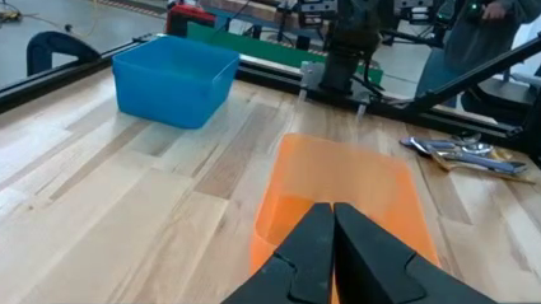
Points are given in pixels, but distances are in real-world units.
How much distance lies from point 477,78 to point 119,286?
63.3 cm

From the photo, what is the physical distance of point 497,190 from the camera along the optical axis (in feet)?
1.82

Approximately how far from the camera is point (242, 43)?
1.71 meters

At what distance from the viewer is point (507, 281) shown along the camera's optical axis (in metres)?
0.38

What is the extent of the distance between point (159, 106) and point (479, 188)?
17.19 inches

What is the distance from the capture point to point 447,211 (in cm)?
47.2

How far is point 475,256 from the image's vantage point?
1.323ft

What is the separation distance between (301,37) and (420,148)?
1.27 meters

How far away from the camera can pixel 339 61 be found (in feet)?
2.33

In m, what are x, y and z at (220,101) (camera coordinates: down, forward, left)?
(-0.074, 0.609, 0.071)

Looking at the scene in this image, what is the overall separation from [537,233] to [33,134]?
578 millimetres

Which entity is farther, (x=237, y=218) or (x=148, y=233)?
(x=237, y=218)

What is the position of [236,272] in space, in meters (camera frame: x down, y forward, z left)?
(0.095, 0.324, 0.026)

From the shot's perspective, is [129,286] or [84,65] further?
[84,65]

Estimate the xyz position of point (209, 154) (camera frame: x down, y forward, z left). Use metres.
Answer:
(0.003, 0.487, 0.070)

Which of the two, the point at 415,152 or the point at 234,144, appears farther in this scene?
the point at 415,152

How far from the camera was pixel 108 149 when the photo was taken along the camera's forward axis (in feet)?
1.48

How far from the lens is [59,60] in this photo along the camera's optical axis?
634 mm

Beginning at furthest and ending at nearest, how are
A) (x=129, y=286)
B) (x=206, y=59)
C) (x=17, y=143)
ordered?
(x=206, y=59)
(x=17, y=143)
(x=129, y=286)

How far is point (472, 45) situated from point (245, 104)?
134.5 cm

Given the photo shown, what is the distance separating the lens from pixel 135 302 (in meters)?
0.28

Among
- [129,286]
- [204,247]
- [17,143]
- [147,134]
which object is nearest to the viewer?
[129,286]

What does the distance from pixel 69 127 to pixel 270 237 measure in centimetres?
27.0
